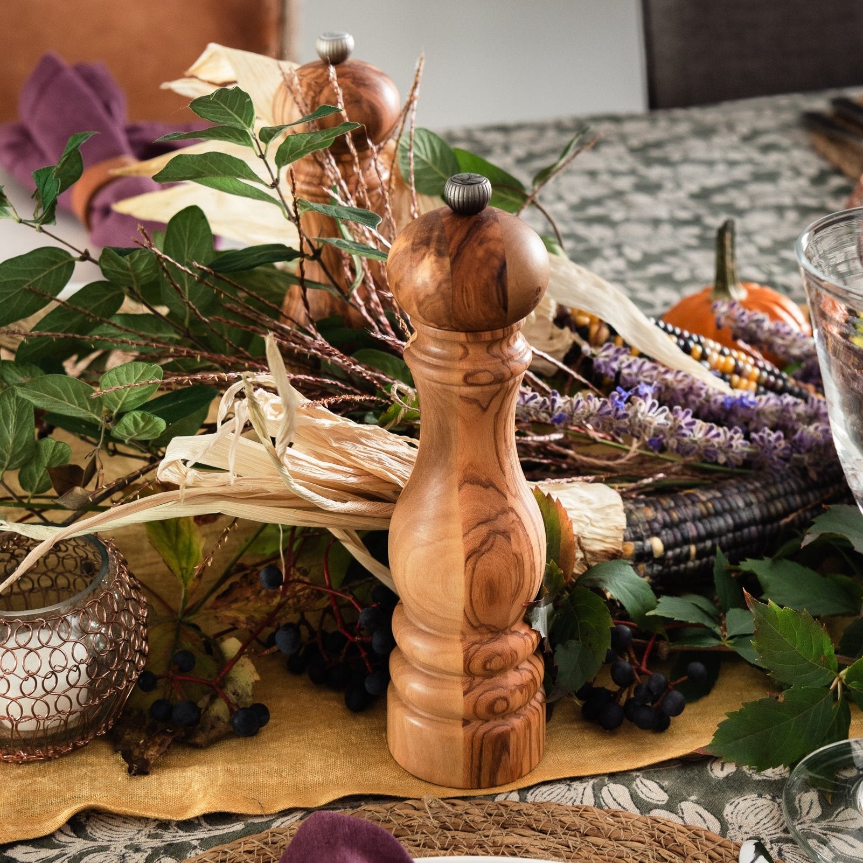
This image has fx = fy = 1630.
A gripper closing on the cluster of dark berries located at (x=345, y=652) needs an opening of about 0.040 m.
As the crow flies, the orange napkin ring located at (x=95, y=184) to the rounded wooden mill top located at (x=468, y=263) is 0.553 m.
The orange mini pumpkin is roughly 0.067 m across.
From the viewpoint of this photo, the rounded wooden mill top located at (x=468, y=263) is 0.508 m away.
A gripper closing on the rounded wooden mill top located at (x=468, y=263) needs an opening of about 0.050 m.
